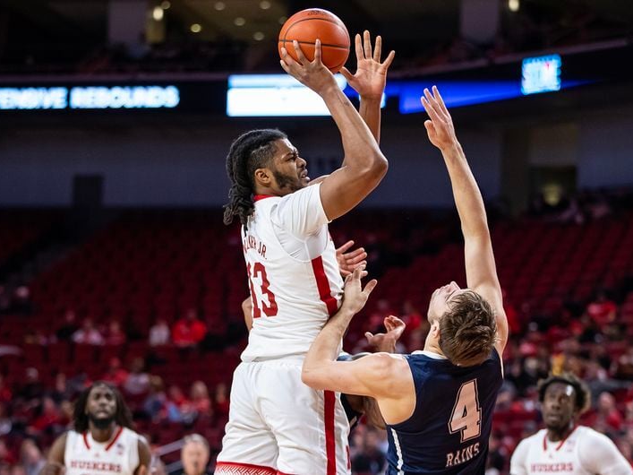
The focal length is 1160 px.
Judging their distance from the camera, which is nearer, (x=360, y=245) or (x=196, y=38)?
(x=360, y=245)

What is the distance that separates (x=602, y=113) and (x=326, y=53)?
17935 millimetres

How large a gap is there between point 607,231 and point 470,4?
6.31 m

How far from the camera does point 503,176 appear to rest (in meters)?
23.0

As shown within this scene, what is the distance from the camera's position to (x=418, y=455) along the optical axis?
12.5 ft

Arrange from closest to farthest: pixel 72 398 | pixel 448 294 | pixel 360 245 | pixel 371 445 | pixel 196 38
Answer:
pixel 448 294
pixel 371 445
pixel 72 398
pixel 360 245
pixel 196 38

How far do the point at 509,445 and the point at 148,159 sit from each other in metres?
15.6

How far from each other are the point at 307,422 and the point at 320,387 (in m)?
0.35

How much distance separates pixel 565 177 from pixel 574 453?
58.3 ft

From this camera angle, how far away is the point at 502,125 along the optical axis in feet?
74.3

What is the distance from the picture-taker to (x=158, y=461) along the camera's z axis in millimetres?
11022

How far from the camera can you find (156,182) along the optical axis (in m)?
25.2

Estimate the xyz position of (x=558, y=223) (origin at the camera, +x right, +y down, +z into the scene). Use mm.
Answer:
(4084, -235, 19397)

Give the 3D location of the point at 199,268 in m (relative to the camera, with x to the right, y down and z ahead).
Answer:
(-2.11, 0.56, 20.93)

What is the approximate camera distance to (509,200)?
23063mm

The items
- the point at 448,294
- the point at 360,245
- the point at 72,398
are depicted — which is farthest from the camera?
the point at 360,245

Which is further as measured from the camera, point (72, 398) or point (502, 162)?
point (502, 162)

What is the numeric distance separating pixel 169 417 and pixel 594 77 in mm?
8651

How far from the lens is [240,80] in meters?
21.3

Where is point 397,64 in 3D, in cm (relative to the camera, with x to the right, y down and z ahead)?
(150, -322, 2152)

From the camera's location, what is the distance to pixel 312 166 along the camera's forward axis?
23878 mm

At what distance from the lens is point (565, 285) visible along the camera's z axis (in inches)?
666
